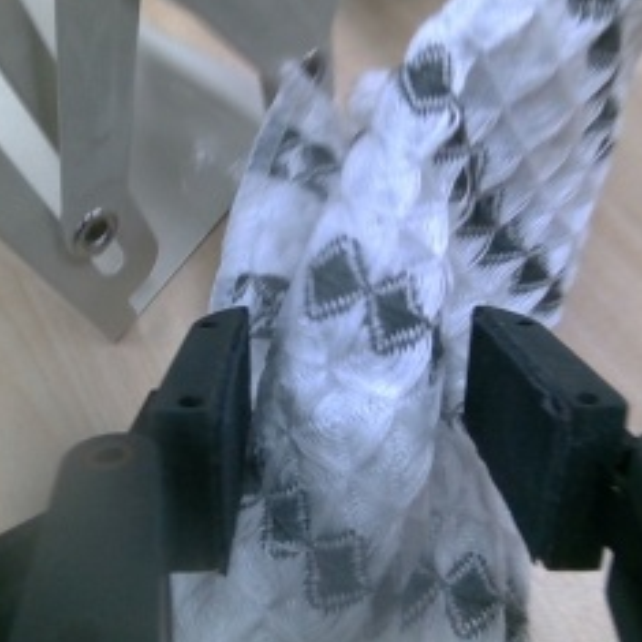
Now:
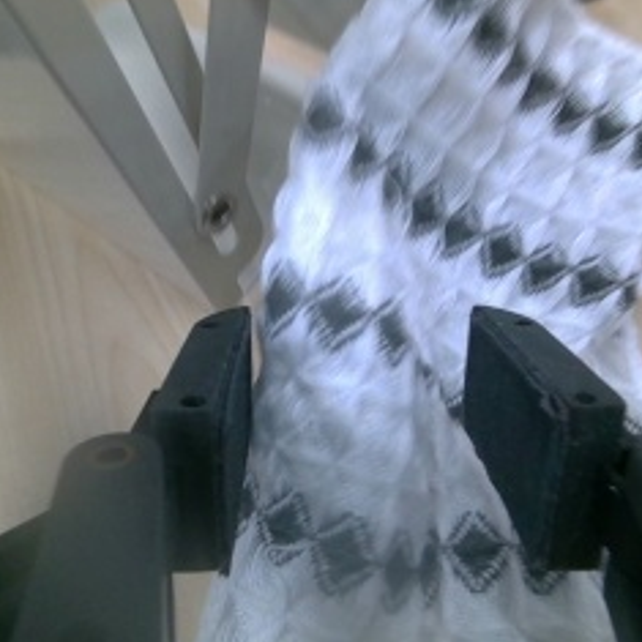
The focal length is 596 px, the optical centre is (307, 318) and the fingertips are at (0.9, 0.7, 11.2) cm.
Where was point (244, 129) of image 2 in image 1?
[122, 132]
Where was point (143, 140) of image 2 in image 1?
out of view
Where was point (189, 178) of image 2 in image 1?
[51, 193]
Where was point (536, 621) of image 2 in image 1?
out of view
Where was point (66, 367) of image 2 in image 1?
out of view
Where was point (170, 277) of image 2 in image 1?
[51, 296]
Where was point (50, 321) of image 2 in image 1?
out of view
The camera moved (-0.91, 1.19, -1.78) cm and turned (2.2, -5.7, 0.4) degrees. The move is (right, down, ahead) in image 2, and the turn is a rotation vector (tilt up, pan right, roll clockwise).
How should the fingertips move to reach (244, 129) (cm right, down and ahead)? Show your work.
Match in image 1: (122, 132)
Lens distortion: small
Without the rotation = (122, 132) rotated by (-2.2, 5.7, -0.4) degrees = (186, 162)
Disparity in x = 186 - 244 = -58 px
Pixels from centre = 186 - 307 = -121 px
Depth = (focal length * move right - pixels from centre * move ahead) / disparity = (596 * (-0.91) - (-121) * (-1.78)) / (-58) = (-542.36 - 215.38) / (-58) = -757.74 / (-58) = 13.1 cm
Right of the camera = (x - centre x) * depth / focal length = (244 - 307) * 13.1 / 596 = -1.4 cm
Down from the camera = (y - centre y) * depth / focal length = (129 - 318) * 13.1 / 596 = -4.2 cm
Offset = (right, down, depth) - fingertips = (-1.4, -4.2, 13.1) - (0.9, 0.7, 11.2) = (-2.3, -4.9, 1.9) cm
If I closed now, would that point be between the fingertips? no
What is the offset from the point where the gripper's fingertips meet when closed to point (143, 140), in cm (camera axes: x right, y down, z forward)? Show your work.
Match in image 1: out of view, so can't triangulate
Depth by eye ≈ 10.9 cm
Right of the camera = (x - centre x) * depth / focal length = (143 - 307) * 10.9 / 596 = -3.0 cm
Down from the camera = (y - centre y) * depth / focal length = (140 - 318) * 10.9 / 596 = -3.3 cm
Offset = (right, down, depth) - fingertips = (-3.0, -3.3, 10.9) - (0.9, 0.7, 11.2) = (-3.9, -4.0, -0.3) cm
If I closed now, would that point be between the fingertips? no
